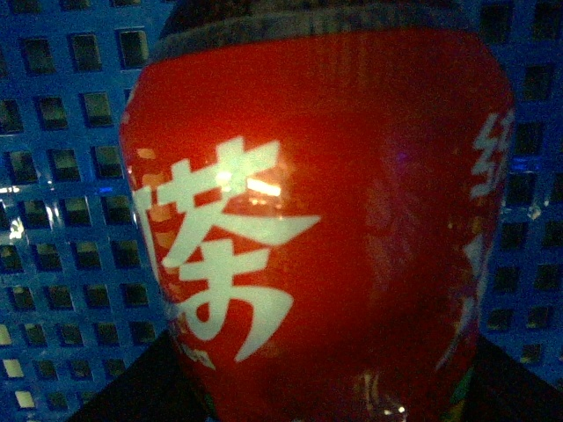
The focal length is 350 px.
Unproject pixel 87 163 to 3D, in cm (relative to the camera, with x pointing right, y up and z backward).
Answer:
(-5.8, 1.5, -10.4)

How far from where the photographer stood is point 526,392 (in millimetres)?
62

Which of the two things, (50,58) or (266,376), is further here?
(50,58)

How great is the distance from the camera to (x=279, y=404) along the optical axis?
6.2cm

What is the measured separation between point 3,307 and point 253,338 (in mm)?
112

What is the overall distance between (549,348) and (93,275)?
0.160 m

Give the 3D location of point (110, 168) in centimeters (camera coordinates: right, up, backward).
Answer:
(-5.2, 1.4, -10.6)

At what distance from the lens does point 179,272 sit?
0.060m

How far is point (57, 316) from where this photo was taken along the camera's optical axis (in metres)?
0.121

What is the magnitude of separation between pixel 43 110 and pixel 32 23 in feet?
0.074

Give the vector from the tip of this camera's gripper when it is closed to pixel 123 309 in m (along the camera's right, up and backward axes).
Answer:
(-0.062, -0.010, -0.020)

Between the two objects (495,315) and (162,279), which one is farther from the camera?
(495,315)

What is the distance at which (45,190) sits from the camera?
108 millimetres

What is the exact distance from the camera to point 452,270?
6.0cm

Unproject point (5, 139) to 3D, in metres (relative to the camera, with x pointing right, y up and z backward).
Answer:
(-0.081, 0.022, -0.102)

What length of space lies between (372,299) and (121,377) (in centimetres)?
4.8

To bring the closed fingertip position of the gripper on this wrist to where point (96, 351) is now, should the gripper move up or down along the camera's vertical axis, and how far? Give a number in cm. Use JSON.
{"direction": "down", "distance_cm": 2.7}

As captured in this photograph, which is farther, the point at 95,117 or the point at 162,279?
the point at 95,117

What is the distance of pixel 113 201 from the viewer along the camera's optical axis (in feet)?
0.356

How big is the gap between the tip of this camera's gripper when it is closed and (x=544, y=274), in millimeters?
81

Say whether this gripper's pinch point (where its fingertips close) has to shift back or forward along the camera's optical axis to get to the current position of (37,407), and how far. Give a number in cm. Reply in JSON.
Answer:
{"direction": "forward", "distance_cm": 3.2}

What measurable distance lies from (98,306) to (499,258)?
13.5 centimetres

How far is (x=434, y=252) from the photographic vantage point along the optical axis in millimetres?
58

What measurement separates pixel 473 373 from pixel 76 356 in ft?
0.419

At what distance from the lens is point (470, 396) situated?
71 mm
